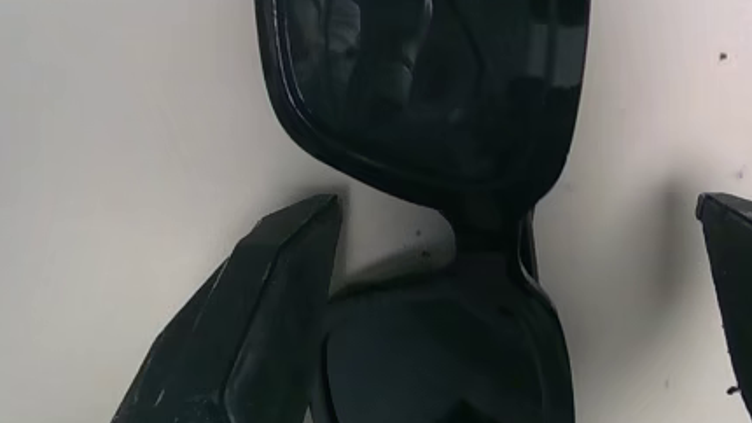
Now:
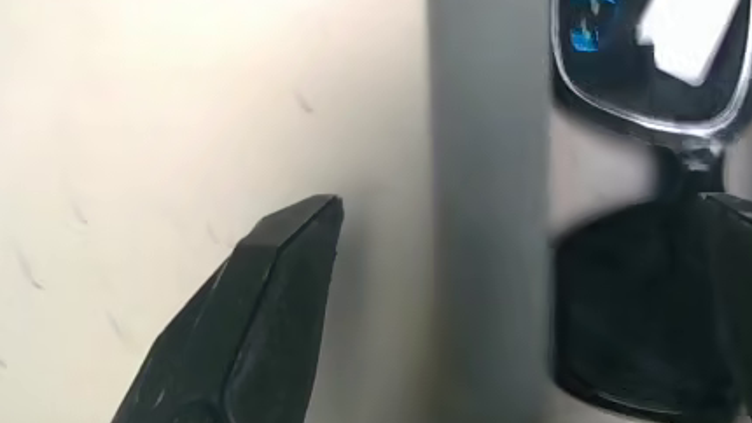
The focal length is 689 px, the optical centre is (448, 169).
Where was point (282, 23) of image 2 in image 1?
[745, 16]
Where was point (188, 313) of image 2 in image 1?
on the gripper
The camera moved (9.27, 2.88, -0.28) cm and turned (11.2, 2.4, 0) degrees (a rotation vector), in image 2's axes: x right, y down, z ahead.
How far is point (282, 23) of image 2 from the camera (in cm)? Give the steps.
Match in image 1: (745, 16)
Lens distortion: small
Corrected for the turn = (745, 16) rotated by (-11.2, -2.4, 0) degrees = (705, 155)
Parallax in x = 705 - 282 = 423 px
Pixels from centre = 705 - 448 = 257 px
Depth = (focal length * move right - pixels from centre * move ahead) / parallax = (689 * 9.27 - 257 * (-0.28)) / 423 = (6387.03 - (-71.96)) / 423 = 6458.99 / 423 = 15.3 cm
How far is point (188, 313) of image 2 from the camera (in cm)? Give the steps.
Match in image 1: it moves with the camera, so can't triangulate
Depth by eye: about 8.6 cm
